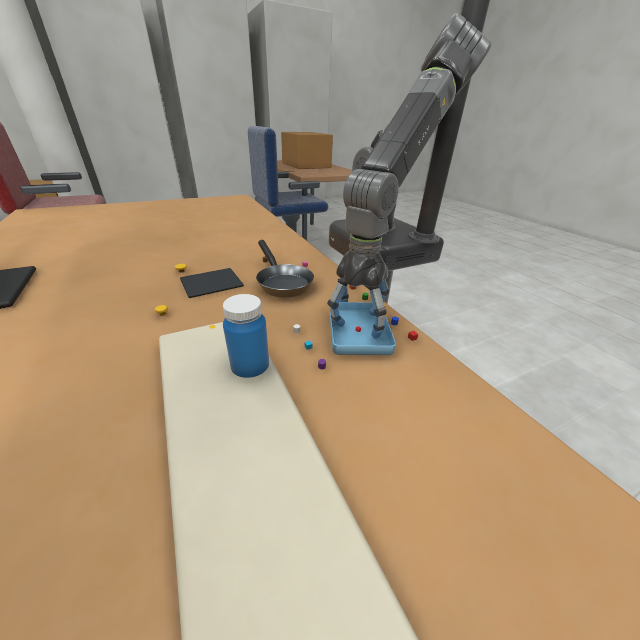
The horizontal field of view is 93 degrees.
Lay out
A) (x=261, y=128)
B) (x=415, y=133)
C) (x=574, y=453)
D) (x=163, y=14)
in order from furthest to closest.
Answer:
(x=163, y=14), (x=261, y=128), (x=415, y=133), (x=574, y=453)

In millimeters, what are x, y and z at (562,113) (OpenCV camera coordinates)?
(2967, -2526, 3687)

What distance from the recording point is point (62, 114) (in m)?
2.346

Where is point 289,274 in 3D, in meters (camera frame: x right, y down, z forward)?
(-0.086, -0.129, 0.852)

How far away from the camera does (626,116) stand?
3.205 meters

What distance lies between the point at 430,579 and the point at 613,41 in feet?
17.123

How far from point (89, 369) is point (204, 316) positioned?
22.7 cm

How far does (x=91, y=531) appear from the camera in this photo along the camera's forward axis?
324mm

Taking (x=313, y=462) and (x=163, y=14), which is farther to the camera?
(x=163, y=14)

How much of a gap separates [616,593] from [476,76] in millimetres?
6108

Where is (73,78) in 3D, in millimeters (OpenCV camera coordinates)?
(-2211, -2167, 2703)

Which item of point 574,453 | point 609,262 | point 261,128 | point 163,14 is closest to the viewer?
point 574,453

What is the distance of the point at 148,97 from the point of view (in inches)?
117.43

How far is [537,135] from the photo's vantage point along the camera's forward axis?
3.974m

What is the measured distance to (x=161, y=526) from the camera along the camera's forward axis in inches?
12.99

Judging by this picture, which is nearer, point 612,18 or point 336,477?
point 336,477

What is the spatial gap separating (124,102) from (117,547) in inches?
153.47

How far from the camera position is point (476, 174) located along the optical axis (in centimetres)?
485.4

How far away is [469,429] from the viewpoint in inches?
17.56

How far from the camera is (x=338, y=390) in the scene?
19.77 inches

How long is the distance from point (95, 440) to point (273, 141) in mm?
2149

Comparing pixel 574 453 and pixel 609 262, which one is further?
pixel 609 262

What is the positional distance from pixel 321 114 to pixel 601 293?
3520 mm
